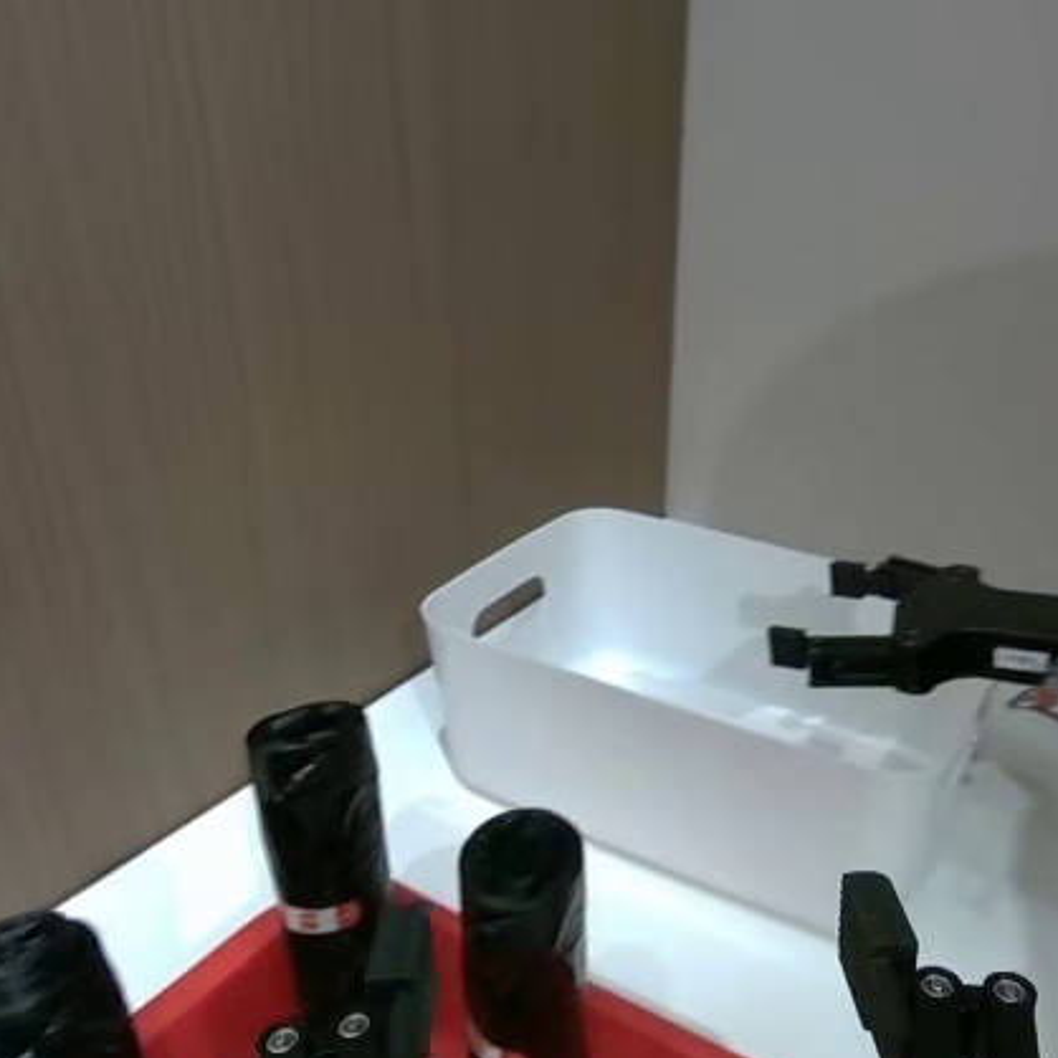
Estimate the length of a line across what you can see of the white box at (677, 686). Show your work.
True size ≈ 30.0 cm
Endpoints: (436, 592), (949, 794)
Size in pixels = sqrt((949 - 436)^2 + (794 - 592)^2) = 551 px
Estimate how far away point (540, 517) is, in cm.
80.1
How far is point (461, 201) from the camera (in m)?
0.63
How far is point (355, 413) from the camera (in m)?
0.61
